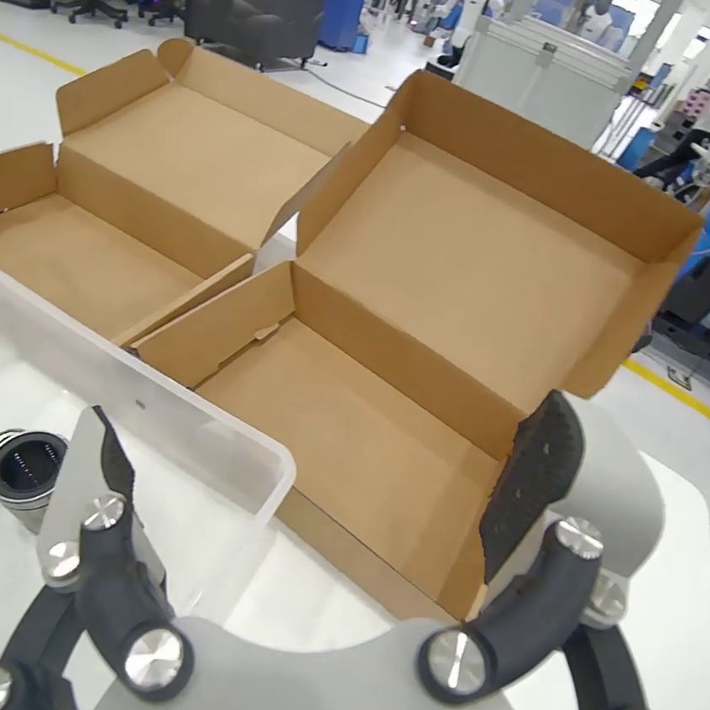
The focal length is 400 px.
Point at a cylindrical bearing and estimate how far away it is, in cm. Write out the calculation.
Location: (22, 467)
Edges: (8, 509), (34, 431)
Size in the image = sqrt((34 - 8)^2 + (509 - 431)^2) = 82 px
Physical size: about 5.2 cm
Depth = focal length * physical size / size in the image = 400 * 5.2 / 82 = 25.4 cm
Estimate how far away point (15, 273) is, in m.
0.411
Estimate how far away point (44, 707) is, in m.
0.062
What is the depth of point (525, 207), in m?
0.411
